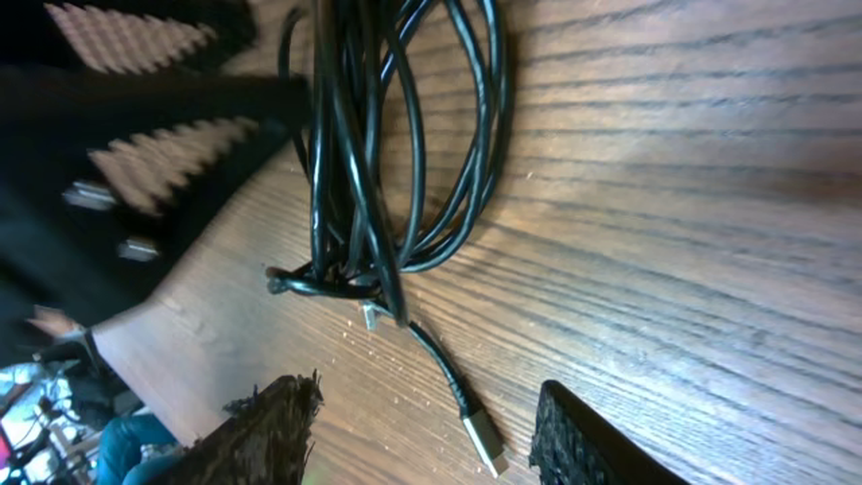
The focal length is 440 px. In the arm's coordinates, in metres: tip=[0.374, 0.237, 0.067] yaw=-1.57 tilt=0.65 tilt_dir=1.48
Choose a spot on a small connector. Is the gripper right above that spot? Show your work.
Small connector: pixel (486, 439)
Where the gripper would land: (559, 279)
Gap right in the image ≈ -0.021 m
Gap up in the image ≈ -0.084 m
Image right, in the arm's axes = (cos(yaw), sin(yaw)) = (cos(-1.57), sin(-1.57)) = (0.001, -1.000)
Image up, in the arm's axes = (-sin(yaw), cos(yaw)) = (1.000, 0.001)
Move = gap right × image right + gap up × image up = -0.021 × (0.001, -1.000) + (-0.084) × (1.000, 0.001) = (-0.084, 0.021) m
Target = tip + move = (0.374, 0.237) + (-0.084, 0.021) = (0.290, 0.258) m
Length of the move = √((-0.084)² + 0.021²) = 0.087 m
Lined up (within 0.02 m)? 0.087 ≥ 0.02, so no
